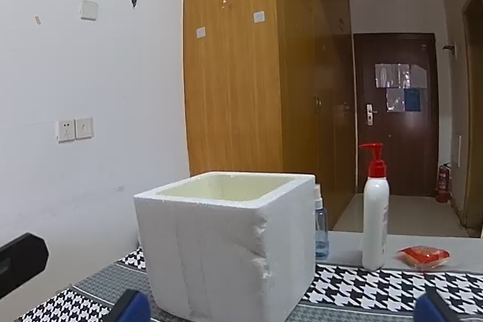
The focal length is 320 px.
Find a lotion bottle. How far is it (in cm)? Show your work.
Pixel: (377, 190)
Opposite edges: (374, 142), (376, 269)
Size in pixels = √((376 - 374)² + (269 - 142)²) = 127 px
True size ≈ 20.0 cm
Distance from the camera = focal length · true size / size in pixels = 320 · 20.0 / 127 = 50.4 cm
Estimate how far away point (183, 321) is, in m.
0.380
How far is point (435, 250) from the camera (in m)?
0.479
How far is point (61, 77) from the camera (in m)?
0.967
